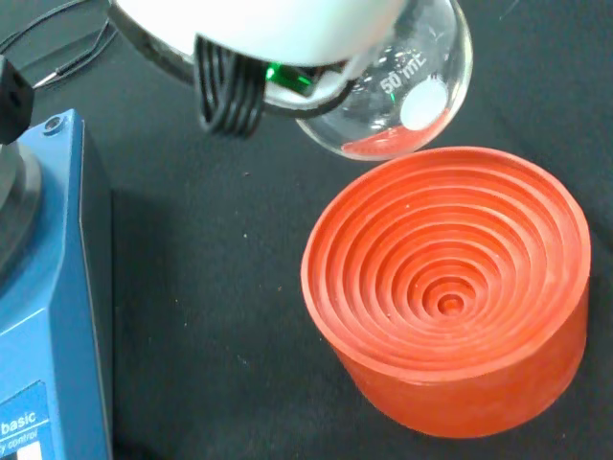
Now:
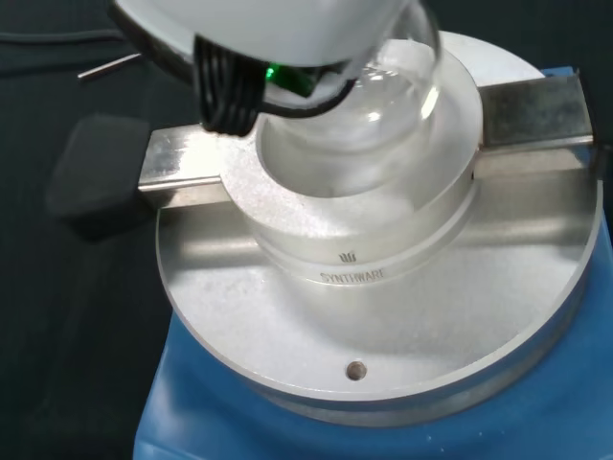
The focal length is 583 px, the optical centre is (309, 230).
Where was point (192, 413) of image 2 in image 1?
out of view
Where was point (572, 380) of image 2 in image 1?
[15, 285]
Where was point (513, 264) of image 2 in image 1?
out of view
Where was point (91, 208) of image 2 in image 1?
out of view
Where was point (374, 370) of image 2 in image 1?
out of view
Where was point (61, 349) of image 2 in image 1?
out of view
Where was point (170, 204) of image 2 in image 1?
out of view
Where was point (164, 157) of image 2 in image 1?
out of view
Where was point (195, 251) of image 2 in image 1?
out of view
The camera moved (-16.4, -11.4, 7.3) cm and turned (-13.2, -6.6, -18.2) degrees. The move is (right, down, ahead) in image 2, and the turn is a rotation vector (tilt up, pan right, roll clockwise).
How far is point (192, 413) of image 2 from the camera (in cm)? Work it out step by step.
In image 1: out of view, so can't triangulate
Depth ≈ 19.9 cm
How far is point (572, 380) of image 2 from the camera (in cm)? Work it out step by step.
In image 1: (15, 285)
Lens distortion: small
Without the rotation = (15, 285) rotated by (13.2, 6.6, 18.2) degrees = (107, 71)
Shift in x = 107 − 572 = -465 px
Pixels from centre = 107 − 309 = -202 px
Depth = (focal length × move right − pixels from centre × move ahead) ÷ shift = (583 × (-16.4) − (-202) × 7.3) ÷ (-465) = (-9561.2 − (-1474.6)) ÷ (-465) = -8086.6 ÷ (-465) = 17.4 cm
